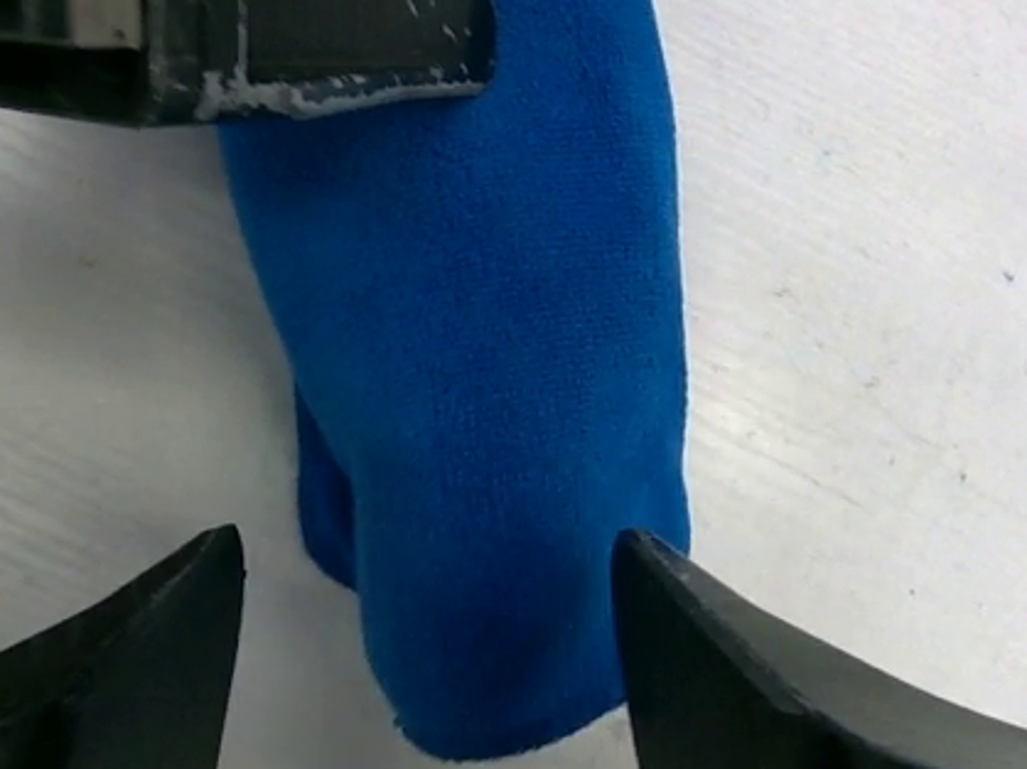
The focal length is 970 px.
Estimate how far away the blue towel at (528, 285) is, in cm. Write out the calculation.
True span: about 6.8 cm
Opposite edges: (277, 329), (679, 259)
Span in pixels = sqrt((679 - 277)^2 + (329 - 259)^2) = 408 px
Depth = focal length * true span / span in pixels = 970 * 6.8 / 408 = 16.2 cm
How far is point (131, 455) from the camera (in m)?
0.200
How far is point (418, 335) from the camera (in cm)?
14.9
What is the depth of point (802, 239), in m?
0.219
